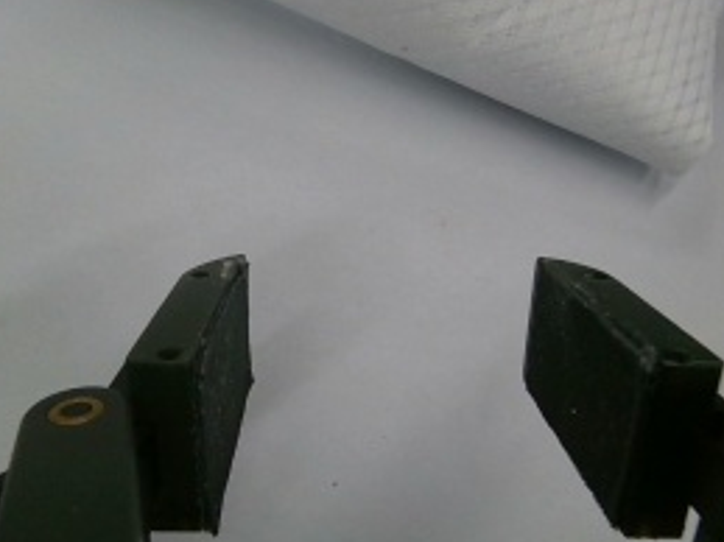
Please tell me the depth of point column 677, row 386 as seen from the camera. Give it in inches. 2.9 inches from the camera.
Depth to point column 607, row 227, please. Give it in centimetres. Roughly 19.2 centimetres.
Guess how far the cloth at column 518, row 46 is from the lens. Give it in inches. It's about 6.8 inches away.
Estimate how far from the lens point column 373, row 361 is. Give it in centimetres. Maybe 14.9 centimetres.
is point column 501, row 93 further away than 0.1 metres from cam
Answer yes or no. yes
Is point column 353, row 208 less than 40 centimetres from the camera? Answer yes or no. yes
